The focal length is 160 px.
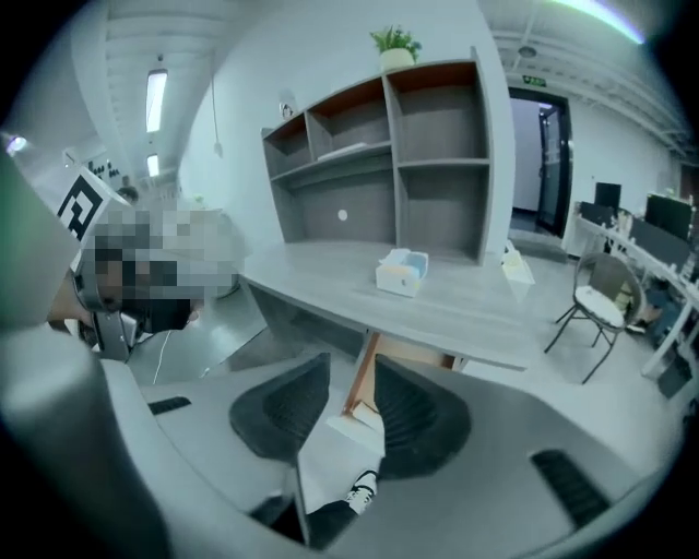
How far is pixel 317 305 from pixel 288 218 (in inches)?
24.95

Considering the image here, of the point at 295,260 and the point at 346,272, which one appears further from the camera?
the point at 295,260

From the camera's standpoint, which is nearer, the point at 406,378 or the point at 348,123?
the point at 406,378

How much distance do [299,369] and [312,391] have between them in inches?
0.84

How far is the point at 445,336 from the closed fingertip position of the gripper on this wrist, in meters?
0.183

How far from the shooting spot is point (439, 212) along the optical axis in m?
0.482

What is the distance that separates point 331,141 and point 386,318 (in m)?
0.677

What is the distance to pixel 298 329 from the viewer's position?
904mm

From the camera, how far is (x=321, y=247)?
676 millimetres

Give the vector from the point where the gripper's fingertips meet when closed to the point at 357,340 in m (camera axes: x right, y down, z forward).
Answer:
(0.033, 0.259, 0.646)

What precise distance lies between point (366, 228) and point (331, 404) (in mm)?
858

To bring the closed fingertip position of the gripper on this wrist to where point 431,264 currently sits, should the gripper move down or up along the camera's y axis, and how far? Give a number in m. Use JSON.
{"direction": "up", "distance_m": 0.080}

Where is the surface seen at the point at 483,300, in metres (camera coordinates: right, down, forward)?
(0.250, 0.050, 0.264)

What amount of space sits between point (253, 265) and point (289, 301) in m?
0.331

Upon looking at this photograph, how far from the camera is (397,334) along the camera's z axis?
0.237m

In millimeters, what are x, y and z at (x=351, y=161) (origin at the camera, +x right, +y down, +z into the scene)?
(-4, -415, 532)

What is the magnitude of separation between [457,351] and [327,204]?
719 millimetres

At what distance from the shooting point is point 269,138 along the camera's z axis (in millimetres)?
570

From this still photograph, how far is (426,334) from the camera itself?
22.6 cm

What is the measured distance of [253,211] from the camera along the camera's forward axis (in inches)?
41.79

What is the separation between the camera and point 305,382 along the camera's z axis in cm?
7.8

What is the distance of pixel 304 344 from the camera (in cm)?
98.9

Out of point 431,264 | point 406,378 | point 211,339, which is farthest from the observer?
point 211,339

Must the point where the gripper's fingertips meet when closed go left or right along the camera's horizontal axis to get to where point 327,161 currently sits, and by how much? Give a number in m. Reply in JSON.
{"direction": "left", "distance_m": 0.078}

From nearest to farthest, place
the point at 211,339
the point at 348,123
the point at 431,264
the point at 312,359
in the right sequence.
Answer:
1. the point at 312,359
2. the point at 431,264
3. the point at 348,123
4. the point at 211,339

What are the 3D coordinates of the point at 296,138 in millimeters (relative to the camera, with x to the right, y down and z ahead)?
(-255, -628, 607)

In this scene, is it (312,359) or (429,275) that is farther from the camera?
(429,275)
